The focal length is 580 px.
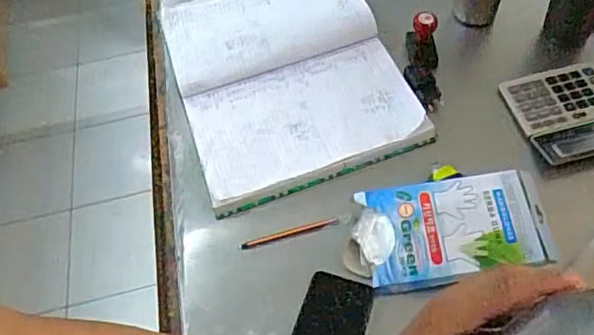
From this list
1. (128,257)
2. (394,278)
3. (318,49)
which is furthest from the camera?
(128,257)

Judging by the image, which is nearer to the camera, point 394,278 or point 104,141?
point 394,278

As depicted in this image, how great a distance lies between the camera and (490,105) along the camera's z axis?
2.556 ft

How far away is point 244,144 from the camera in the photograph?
31.06 inches

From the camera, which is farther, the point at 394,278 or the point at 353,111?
the point at 353,111

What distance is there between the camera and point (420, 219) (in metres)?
0.667

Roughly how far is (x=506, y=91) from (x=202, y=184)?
1.430 ft

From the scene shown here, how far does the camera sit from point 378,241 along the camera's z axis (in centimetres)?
68.1

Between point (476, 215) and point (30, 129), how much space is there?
1.747m

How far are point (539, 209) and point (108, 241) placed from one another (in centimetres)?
136.8

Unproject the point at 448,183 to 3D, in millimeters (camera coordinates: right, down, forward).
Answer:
(181, 18, 685)

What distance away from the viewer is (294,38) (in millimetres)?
822

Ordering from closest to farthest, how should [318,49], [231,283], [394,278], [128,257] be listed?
[394,278]
[231,283]
[318,49]
[128,257]

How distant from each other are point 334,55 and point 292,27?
0.074 m

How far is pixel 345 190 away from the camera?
0.735 m

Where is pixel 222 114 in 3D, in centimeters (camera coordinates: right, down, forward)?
(-10.5, -7.8, 82.6)

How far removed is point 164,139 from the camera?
0.824 m

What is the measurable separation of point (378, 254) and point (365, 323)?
3.04 inches

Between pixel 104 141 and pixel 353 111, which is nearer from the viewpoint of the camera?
pixel 353 111

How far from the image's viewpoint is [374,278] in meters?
0.670

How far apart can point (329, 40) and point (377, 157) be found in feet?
0.617

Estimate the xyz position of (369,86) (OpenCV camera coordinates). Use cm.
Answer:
(10.3, -11.5, 80.6)

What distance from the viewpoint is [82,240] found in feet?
5.664
